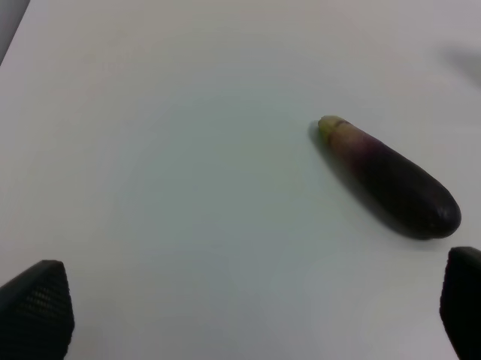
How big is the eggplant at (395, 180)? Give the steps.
True size ≈ 15.2 cm
Edge pixels: (330, 115), (449, 234)
Apparent size = sqrt((449 - 330)^2 + (234 - 115)^2) = 168 px
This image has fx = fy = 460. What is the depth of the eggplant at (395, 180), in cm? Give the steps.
Depth = focal length * true size / apparent size = 460 * 15.2 / 168 = 41.6 cm
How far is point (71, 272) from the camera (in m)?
0.368
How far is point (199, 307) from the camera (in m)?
0.356
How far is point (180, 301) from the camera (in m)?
0.359
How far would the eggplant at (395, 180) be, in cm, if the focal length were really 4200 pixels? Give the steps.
Depth = focal length * true size / apparent size = 4200 * 15.2 / 168 = 380.0 cm
